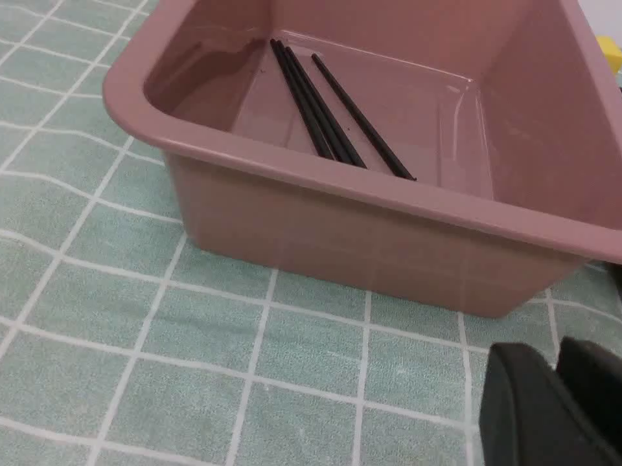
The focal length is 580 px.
Looking at the point at (569,158) and the point at (450,30), the camera sits closer to the point at (569,158).
Relative to the camera, the point at (475,23) is deeper than the point at (568,22) by 75 mm.
From where the picture was taken, the point at (179,103) is about 261 mm away.
